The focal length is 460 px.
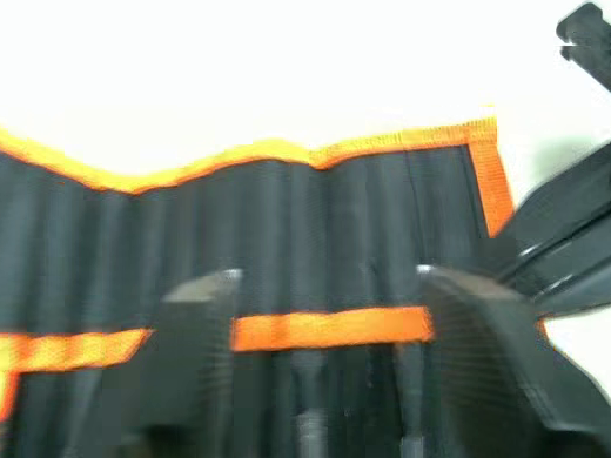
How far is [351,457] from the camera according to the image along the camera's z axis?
0.397 feet

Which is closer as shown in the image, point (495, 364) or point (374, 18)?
point (495, 364)

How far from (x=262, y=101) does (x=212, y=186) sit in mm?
41

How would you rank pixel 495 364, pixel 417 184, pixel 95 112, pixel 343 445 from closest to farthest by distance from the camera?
pixel 495 364
pixel 343 445
pixel 417 184
pixel 95 112

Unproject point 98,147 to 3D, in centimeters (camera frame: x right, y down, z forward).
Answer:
(-8.8, -3.5, 19.4)

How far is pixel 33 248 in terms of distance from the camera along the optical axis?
6.10 inches

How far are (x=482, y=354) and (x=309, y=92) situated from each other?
13.3cm

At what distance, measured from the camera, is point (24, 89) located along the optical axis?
23.0cm

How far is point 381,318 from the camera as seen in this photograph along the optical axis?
0.442 ft

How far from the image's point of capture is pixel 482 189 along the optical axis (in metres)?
0.15

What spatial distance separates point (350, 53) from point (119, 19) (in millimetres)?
133

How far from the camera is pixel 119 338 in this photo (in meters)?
0.15

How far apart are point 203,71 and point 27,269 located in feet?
0.36

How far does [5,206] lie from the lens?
0.501 feet

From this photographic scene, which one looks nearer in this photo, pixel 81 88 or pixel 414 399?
pixel 414 399

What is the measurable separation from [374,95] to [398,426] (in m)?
0.11

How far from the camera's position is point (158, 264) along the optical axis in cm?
16.0

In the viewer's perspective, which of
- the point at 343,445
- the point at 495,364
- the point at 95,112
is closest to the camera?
the point at 495,364

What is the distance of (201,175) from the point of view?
17.3 centimetres

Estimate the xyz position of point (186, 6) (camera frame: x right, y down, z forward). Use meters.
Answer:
(-0.059, -0.111, 0.229)

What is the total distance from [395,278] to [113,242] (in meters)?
0.10

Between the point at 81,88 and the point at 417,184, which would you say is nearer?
the point at 417,184

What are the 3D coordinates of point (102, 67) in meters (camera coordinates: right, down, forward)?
(-0.099, -0.079, 0.222)
